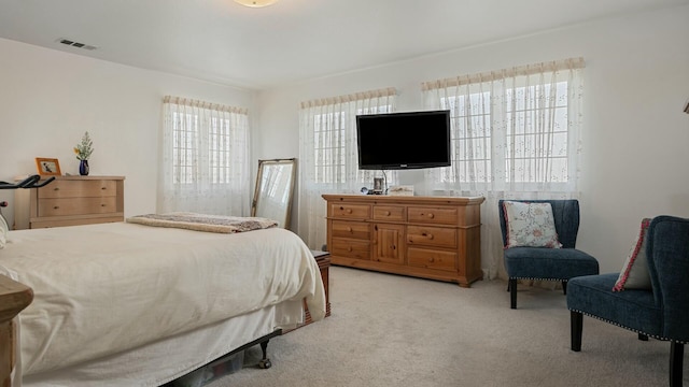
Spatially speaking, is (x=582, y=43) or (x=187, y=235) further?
(x=582, y=43)

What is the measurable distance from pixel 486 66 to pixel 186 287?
3872 millimetres

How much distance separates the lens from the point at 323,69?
5.30m

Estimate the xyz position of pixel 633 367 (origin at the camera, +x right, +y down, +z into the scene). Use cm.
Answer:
(158, 95, 221)

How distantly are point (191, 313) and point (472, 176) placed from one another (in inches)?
133

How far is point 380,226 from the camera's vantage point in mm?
4539

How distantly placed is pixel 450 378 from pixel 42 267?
6.19ft

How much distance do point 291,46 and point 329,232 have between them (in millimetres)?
2198

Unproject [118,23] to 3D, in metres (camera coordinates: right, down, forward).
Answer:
(-2.07, -1.57, 3.71)

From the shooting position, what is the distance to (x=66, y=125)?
4500mm

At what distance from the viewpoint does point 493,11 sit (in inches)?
138

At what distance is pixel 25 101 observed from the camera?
4.20 meters

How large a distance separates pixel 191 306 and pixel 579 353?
2.21 meters

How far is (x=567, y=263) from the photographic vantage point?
10.2 ft

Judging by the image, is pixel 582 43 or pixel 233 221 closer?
pixel 233 221

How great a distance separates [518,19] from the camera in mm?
3707

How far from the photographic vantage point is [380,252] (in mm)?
4531

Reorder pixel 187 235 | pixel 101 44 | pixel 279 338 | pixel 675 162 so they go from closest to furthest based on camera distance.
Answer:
pixel 187 235, pixel 279 338, pixel 675 162, pixel 101 44

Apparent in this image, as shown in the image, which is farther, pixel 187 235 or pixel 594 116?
pixel 594 116

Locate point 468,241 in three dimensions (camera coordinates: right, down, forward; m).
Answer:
(1.24, 0.48, 4.02)

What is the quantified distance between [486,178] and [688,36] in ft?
6.64

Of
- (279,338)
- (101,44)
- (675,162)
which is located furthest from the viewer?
(101,44)

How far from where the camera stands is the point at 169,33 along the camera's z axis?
3988 mm
